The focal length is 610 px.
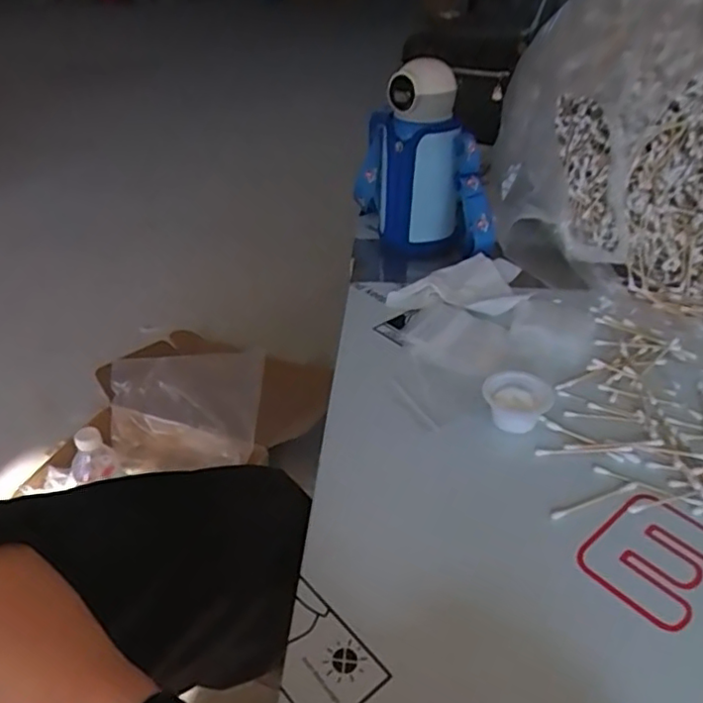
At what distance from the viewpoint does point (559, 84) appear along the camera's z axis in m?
0.666

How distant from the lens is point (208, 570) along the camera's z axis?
16.16 inches

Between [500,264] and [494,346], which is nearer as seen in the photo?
[494,346]

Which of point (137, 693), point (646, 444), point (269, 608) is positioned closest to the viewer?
point (137, 693)

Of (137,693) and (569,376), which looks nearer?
(137,693)

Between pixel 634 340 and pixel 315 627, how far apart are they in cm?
39.7

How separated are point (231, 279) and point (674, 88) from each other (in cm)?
158.0

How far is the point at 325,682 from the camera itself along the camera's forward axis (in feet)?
1.086

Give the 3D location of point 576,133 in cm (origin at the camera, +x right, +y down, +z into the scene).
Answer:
(24.4, -23.7, 66.4)

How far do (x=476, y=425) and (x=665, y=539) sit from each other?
15.1cm

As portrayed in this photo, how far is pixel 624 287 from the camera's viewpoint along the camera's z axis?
640mm

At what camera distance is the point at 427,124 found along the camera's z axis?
65.9cm

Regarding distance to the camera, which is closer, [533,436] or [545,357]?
[533,436]

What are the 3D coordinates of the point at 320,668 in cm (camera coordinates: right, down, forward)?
(-1.7, 17.4, 33.7)

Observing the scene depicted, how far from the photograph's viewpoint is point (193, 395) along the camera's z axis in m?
1.058

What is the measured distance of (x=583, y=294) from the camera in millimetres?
639

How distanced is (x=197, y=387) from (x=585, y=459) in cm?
75.0

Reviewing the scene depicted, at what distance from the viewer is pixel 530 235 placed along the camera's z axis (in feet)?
2.321

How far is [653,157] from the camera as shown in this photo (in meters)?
0.613

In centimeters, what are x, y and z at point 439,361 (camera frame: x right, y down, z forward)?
(7.9, 0.9, 55.4)

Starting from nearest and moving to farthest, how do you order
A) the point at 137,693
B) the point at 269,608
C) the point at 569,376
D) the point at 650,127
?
the point at 137,693
the point at 269,608
the point at 569,376
the point at 650,127

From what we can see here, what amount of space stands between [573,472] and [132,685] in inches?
12.82

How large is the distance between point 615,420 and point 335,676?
0.299 meters
